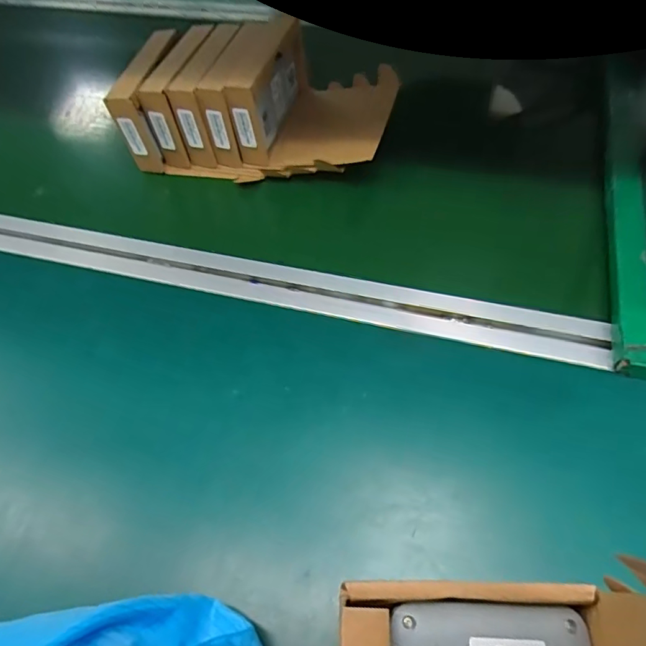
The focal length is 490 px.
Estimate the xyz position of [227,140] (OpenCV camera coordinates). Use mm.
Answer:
(-88, -168, 449)

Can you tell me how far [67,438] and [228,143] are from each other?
0.285 meters

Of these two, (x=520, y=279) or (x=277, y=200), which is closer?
(x=277, y=200)

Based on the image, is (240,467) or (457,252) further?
(457,252)

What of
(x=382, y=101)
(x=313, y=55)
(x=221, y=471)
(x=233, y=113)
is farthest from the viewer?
(x=313, y=55)

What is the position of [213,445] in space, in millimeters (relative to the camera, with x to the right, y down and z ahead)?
(-74, 83, 332)

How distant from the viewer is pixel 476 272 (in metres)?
0.803

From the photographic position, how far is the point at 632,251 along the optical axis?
0.367 metres

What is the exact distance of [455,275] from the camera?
0.809 meters

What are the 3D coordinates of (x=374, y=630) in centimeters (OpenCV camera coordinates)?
(1.5, 9.1, 14.4)

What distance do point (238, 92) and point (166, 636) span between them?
1.267ft

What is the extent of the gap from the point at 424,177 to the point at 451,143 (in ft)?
0.204

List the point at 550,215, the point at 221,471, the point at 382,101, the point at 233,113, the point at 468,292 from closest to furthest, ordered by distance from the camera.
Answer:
the point at 221,471 → the point at 233,113 → the point at 382,101 → the point at 550,215 → the point at 468,292

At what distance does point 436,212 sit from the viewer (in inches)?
30.79

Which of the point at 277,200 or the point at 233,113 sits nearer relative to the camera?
the point at 233,113

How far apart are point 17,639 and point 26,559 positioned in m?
0.093

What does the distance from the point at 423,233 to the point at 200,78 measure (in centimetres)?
46.6

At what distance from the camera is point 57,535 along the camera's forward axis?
302mm

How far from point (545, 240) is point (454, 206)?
0.146 meters

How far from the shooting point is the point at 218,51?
1.447ft

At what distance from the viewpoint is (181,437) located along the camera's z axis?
336mm

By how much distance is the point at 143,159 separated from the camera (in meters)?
0.465

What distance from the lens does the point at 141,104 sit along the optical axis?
429 millimetres
